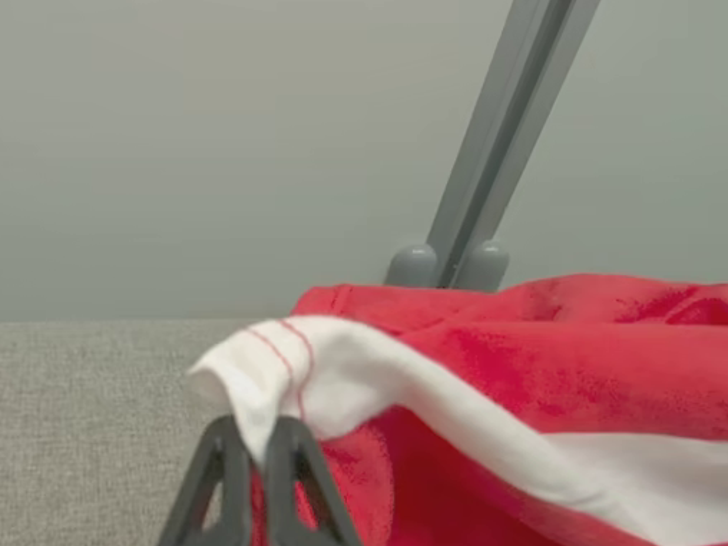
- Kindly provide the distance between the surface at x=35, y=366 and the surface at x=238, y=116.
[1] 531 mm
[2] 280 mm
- 2
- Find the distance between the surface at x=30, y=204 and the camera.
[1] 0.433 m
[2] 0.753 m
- 1
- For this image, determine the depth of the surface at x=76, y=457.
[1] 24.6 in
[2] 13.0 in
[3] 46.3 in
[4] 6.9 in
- 4
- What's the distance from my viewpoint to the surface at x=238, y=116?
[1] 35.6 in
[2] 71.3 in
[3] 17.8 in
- 3
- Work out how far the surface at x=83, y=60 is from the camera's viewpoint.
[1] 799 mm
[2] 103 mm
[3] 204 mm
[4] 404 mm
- 4
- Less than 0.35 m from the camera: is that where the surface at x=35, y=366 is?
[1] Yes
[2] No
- 1
